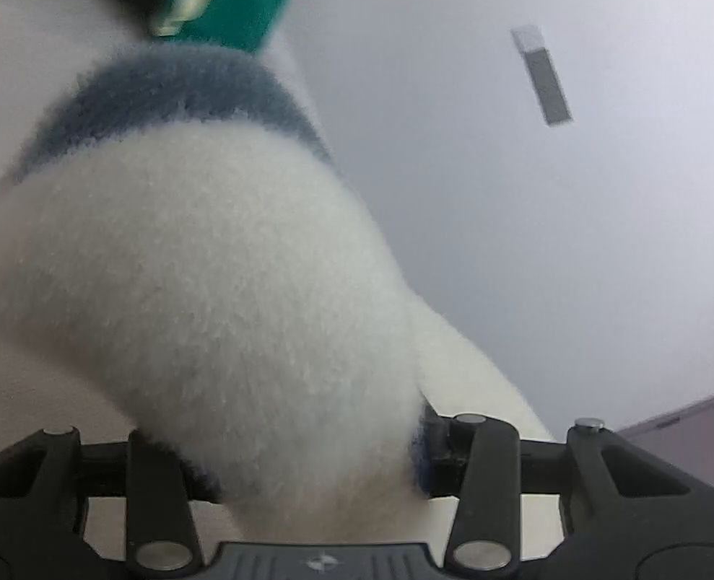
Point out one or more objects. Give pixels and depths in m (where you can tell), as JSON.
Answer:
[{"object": "white wall", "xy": [615, 178], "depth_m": 1.692}, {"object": "grey-blue band", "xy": [175, 99]}, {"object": "fluffy white garment", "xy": [211, 293]}]

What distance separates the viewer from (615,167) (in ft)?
5.504

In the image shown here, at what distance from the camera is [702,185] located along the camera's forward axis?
5.372 ft

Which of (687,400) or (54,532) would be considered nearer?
(54,532)

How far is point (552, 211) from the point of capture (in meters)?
1.770

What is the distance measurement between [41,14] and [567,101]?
1.699 m

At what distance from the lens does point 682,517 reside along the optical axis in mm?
66

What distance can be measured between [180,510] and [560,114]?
1840 millimetres

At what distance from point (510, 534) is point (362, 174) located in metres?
1.790

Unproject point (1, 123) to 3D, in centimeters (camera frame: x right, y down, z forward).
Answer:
(-20.2, -9.4, 24.1)

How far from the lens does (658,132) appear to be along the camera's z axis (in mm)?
1600

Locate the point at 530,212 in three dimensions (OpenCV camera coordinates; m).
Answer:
(0.617, -0.270, 1.783)

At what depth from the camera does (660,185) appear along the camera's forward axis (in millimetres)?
1671

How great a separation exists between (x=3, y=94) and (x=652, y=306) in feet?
6.965

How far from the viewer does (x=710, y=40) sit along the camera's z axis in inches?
55.70

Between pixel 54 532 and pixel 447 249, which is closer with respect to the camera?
pixel 54 532

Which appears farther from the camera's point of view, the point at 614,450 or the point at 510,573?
the point at 614,450

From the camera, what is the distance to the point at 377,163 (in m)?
1.785
